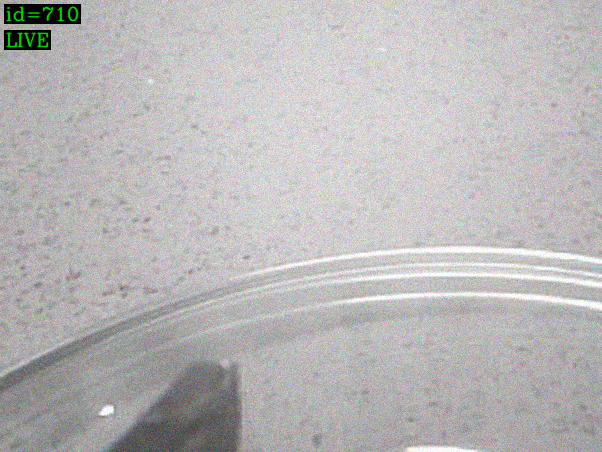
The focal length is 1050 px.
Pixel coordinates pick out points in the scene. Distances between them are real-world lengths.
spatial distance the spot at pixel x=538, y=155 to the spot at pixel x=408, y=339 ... 0.076 m
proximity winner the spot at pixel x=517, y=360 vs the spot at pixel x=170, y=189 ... the spot at pixel x=517, y=360
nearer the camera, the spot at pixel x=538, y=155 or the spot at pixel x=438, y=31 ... the spot at pixel x=538, y=155
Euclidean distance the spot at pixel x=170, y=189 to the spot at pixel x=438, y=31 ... 0.109 m
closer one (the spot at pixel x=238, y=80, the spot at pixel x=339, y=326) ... the spot at pixel x=339, y=326
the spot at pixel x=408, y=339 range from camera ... 0.228 m
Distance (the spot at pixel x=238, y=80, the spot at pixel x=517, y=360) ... 0.153 m
